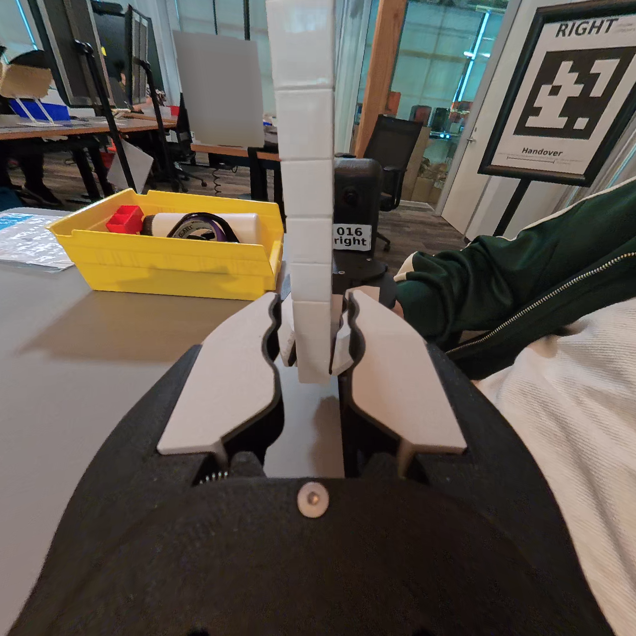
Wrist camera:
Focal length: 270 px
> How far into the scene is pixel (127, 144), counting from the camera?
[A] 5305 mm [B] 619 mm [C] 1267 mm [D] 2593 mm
[D]
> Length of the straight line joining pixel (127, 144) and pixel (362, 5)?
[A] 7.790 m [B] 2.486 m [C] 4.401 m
[C]
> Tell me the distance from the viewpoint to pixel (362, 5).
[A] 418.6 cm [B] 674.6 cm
[A]
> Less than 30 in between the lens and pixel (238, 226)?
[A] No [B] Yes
[B]
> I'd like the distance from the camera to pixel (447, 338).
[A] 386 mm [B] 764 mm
[A]
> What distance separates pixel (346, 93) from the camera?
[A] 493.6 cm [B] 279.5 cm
[A]
